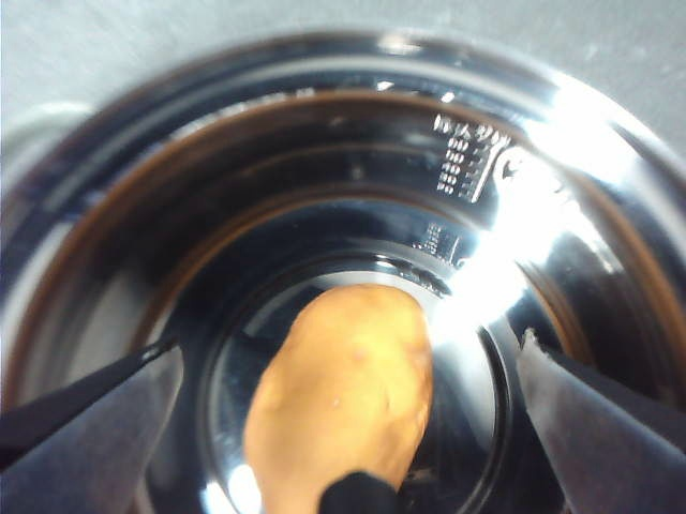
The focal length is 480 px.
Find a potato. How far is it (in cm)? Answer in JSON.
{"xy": [341, 401], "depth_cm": 15.2}
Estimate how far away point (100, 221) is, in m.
0.17
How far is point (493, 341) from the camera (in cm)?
21.9
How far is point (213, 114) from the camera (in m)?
0.17
